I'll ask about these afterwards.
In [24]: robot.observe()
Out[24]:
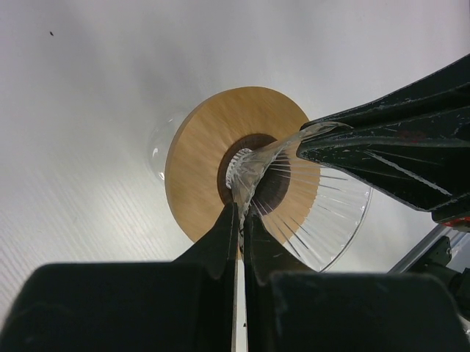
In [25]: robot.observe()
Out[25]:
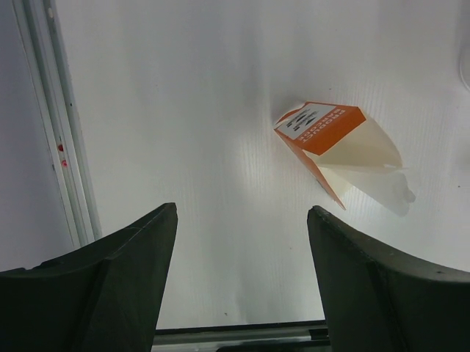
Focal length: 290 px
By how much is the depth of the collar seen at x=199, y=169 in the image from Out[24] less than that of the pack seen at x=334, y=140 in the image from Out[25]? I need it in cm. 3.7 cm
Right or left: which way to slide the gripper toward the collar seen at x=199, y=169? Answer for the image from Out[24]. left
